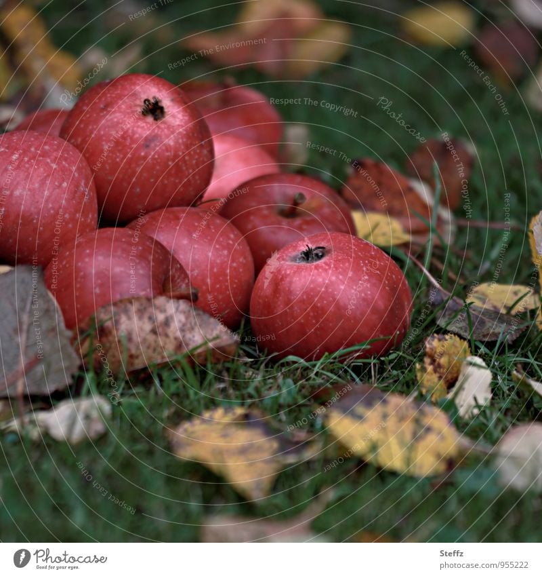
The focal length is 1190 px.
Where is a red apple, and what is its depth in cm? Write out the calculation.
Pixel: (330, 298)
Opposite edges: (250, 303), (410, 294)
Apparent span = √((410 − 250)² + (303 − 294)²) = 160 px
Actual span ≈ 6.8 cm
Distance = focal length × actual span / apparent span = 1190 × 6.8 / 160 = 50.6 cm
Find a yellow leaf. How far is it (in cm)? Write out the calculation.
Pixel: (238, 448)
Opposite edges: (172, 430), (310, 456)
Apparent span = √((310 − 172)² + (456 − 430)²) = 140 px
Actual span ≈ 5.3 cm
Distance = focal length × actual span / apparent span = 1190 × 5.3 / 140 = 45.0 cm
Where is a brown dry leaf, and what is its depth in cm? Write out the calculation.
Pixel: (154, 334)
Opposite edges: (79, 334), (238, 336)
Apparent span = √((238 − 79)² + (336 − 334)²) = 159 px
Actual span ≈ 6.5 cm
Distance = focal length × actual span / apparent span = 1190 × 6.5 / 159 = 48.6 cm
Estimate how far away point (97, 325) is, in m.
0.48
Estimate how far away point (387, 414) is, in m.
0.46
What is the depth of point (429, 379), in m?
0.49
